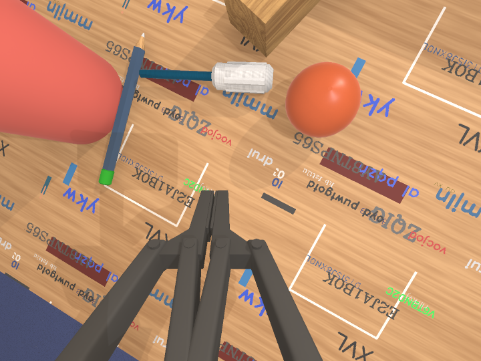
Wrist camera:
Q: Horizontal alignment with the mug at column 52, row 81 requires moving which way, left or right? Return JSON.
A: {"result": "left"}
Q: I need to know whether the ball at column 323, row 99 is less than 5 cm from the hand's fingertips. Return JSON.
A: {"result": false}
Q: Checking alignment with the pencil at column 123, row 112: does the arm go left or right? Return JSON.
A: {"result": "left"}
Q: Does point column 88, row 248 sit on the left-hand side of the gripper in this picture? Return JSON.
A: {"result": true}
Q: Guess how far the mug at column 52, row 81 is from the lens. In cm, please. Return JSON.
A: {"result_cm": 13}
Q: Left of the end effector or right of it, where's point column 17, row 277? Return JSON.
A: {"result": "left"}
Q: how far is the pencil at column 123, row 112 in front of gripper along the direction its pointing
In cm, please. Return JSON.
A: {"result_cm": 8}
